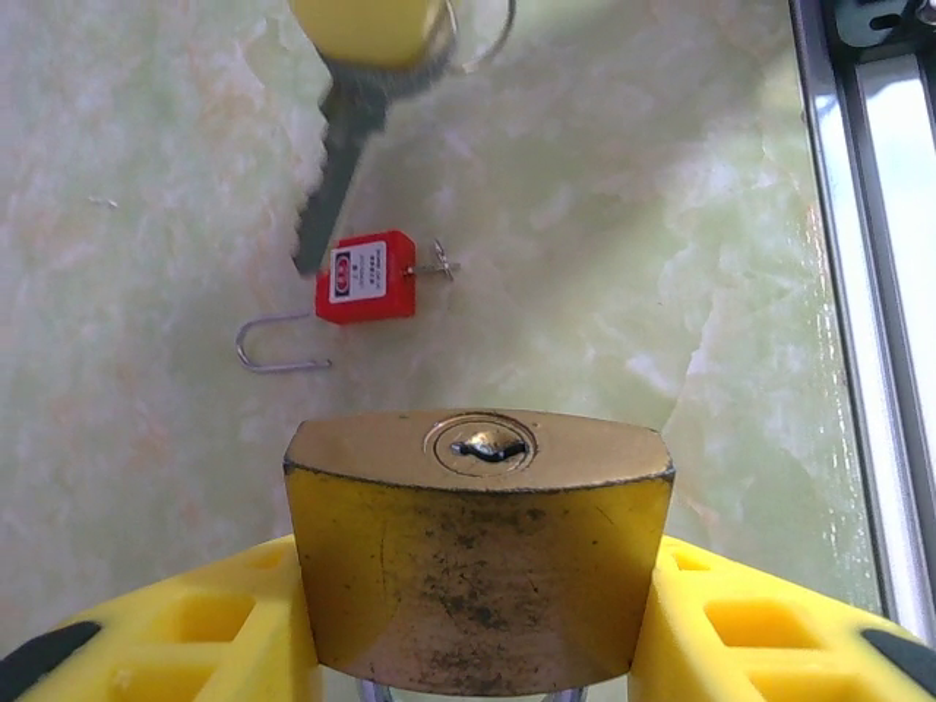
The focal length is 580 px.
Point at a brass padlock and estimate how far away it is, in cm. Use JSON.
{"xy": [478, 547], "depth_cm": 6.6}
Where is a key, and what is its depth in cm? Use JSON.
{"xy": [359, 98], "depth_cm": 7.8}
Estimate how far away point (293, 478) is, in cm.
7.0
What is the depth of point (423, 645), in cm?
7.2
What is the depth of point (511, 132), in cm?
28.7
